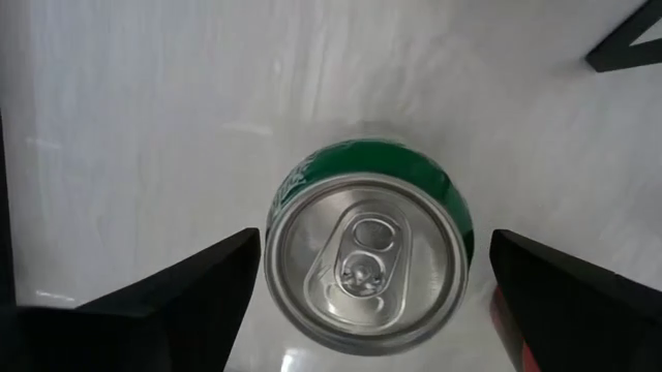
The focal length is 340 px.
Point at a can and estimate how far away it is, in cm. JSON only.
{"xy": [368, 253], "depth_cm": 9.6}
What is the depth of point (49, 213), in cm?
24.8
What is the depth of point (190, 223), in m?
0.235
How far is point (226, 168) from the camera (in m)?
0.221
